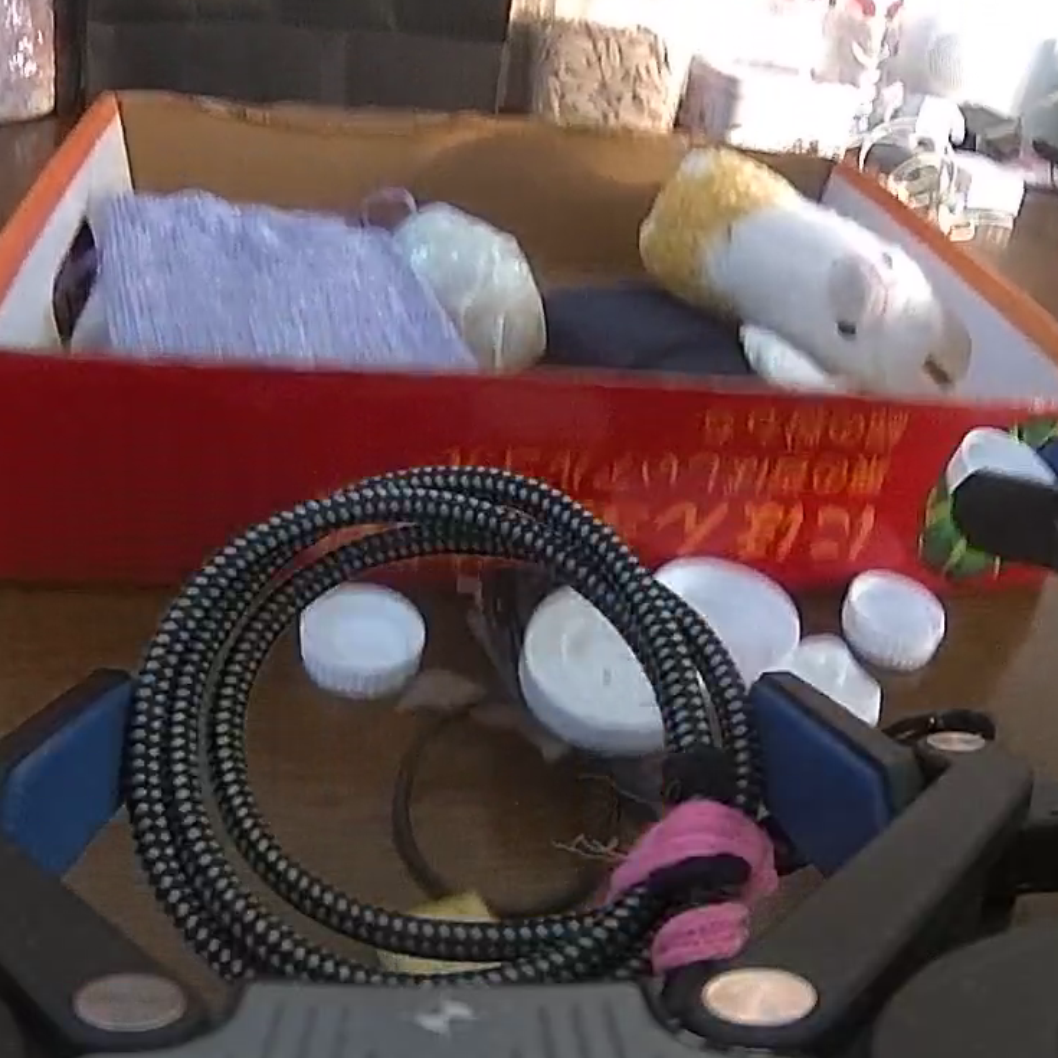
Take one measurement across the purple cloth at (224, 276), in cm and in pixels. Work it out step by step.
True span ≈ 10.1 cm
Opposite edges: (96, 271), (426, 286)
Span in pixels = √((426 - 96)² + (286 - 271)²) = 330 px
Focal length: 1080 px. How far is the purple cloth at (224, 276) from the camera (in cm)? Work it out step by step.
Distance from the camera = focal length · true span / span in pixels = 1080 · 10.1 / 330 = 33.1 cm
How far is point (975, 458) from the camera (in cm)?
22.9
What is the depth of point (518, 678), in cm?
24.2
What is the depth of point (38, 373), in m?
0.227
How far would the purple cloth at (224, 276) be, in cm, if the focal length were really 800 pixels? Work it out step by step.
Distance from the camera = focal length · true span / span in pixels = 800 · 10.1 / 330 = 24.5 cm
